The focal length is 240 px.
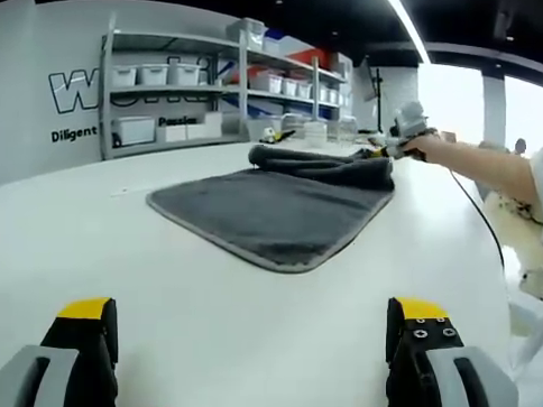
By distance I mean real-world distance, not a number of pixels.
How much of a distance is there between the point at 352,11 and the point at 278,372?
4.412 metres

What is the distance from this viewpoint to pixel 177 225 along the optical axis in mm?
286

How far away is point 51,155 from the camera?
1.580 metres

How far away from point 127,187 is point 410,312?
0.521 m

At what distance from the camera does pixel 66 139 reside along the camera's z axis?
5.525 ft

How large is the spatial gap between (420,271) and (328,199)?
0.209 meters

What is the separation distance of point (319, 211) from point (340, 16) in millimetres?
4247

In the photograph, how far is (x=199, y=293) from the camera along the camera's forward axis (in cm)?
17.1

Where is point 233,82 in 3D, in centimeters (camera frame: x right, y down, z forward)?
(-49.0, -166.1, 294.0)

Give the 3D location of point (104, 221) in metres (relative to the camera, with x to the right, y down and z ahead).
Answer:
(-0.237, 0.027, 0.280)

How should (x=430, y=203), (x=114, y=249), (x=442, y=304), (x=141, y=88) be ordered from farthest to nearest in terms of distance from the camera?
(x=141, y=88)
(x=430, y=203)
(x=114, y=249)
(x=442, y=304)

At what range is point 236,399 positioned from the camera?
0.297 ft

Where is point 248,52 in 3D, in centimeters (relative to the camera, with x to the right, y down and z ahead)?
(-24.8, -187.2, 251.3)

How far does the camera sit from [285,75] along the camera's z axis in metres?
3.804

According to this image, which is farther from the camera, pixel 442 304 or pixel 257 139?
pixel 257 139

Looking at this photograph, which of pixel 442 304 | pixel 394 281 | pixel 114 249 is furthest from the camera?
pixel 114 249

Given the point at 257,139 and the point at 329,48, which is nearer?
the point at 257,139

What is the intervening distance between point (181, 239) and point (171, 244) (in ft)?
0.055

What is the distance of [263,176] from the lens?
0.525 m

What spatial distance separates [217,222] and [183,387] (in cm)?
20.9

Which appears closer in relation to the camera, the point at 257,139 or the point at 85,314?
the point at 85,314

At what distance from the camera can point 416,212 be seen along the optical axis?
0.346 m

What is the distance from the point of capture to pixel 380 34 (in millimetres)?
3546
